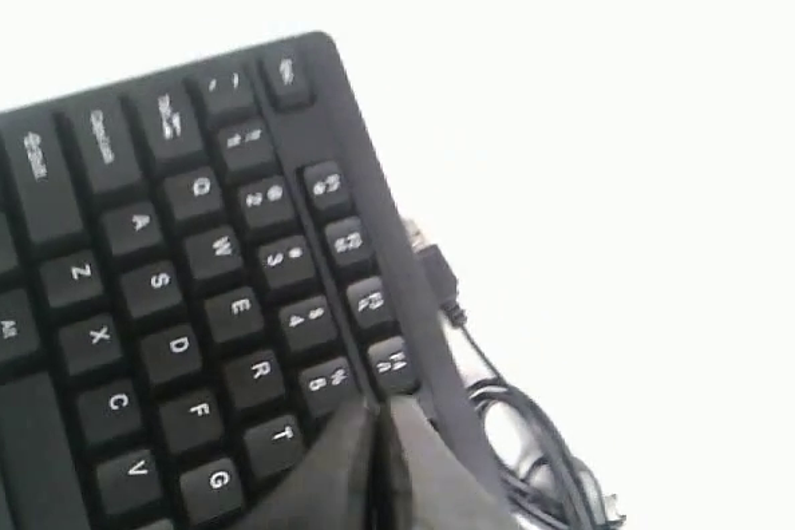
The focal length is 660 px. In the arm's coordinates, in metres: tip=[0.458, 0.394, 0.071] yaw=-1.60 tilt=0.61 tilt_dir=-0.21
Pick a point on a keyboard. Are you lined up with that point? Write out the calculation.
Keyboard: at (180, 273)
Going straight down, the gripper lands at: (329, 470)
Offset right in the picture ≈ -0.047 m
Offset up in the picture ≈ 0.054 m
Picture right, in the arm's axes = (cos(yaw), sin(yaw)) = (cos(-1.60), sin(-1.60)) = (-0.029, -1.000)
Picture up, in the arm's axes = (-sin(yaw), cos(yaw)) = (1.000, -0.029)
Move = offset right × picture right + offset up × picture up = -0.047 × (-0.029, -1.000) + 0.054 × (1.000, -0.029) = (0.055, 0.045) m
Target = tip + move = (0.458, 0.394) + (0.055, 0.045) = (0.513, 0.439) m
Distance to move = √(0.055² + 0.045²) = 0.071 m
Lined up (within 0.02 m)? 0.071 ≥ 0.02, so no
